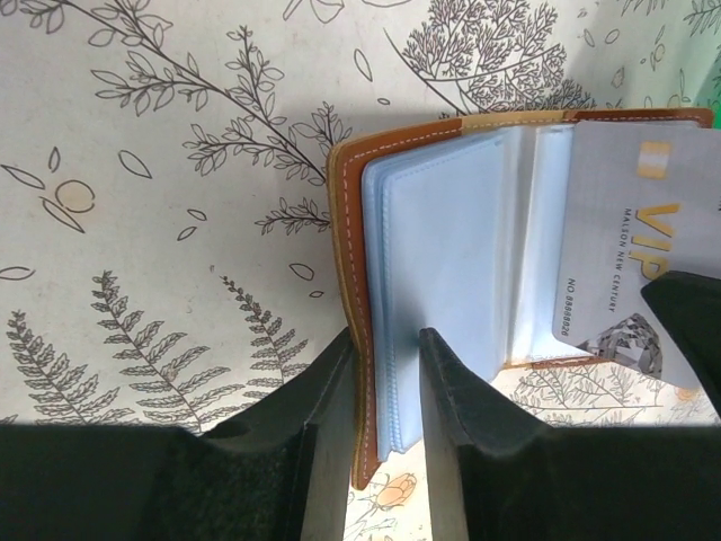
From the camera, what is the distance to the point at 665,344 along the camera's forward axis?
154mm

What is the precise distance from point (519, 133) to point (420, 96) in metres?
0.035

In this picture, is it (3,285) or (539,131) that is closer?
(3,285)

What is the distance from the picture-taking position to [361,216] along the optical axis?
11.7 cm

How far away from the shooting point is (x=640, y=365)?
0.162 metres

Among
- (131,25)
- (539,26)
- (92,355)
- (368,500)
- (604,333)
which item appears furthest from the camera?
(368,500)

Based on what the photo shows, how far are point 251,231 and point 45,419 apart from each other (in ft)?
0.226

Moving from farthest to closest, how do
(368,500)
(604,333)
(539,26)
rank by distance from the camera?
(368,500), (604,333), (539,26)

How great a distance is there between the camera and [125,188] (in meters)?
0.115

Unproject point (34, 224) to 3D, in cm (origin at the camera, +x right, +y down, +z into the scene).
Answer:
(-7.0, -1.0, 11.0)

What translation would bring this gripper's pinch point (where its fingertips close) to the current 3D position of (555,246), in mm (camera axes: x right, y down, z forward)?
(62, -29, 24)

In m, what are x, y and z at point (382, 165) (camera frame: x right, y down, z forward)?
(0.005, -0.025, 0.116)

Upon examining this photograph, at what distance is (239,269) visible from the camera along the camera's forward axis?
134mm

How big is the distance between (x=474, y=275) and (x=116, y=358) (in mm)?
105

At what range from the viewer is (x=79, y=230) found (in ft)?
0.374

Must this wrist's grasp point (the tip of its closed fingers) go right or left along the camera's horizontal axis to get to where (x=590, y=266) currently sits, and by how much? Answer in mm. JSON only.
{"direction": "right", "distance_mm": 73}

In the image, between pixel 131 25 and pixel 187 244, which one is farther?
pixel 187 244

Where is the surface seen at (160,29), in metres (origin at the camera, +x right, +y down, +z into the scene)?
(-0.043, -0.051, 0.107)

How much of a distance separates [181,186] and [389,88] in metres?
0.061

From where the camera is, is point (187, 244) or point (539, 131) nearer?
point (187, 244)

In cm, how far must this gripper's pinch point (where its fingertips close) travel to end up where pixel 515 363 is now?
6.7

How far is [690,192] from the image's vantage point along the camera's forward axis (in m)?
0.138

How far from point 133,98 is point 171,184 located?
2.0 cm

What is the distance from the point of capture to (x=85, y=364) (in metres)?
0.125

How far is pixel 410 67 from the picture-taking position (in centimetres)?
13.5

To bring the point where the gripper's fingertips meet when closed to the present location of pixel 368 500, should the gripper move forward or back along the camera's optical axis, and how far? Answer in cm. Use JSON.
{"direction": "forward", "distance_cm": 4.5}

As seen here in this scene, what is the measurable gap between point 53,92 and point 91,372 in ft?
0.218
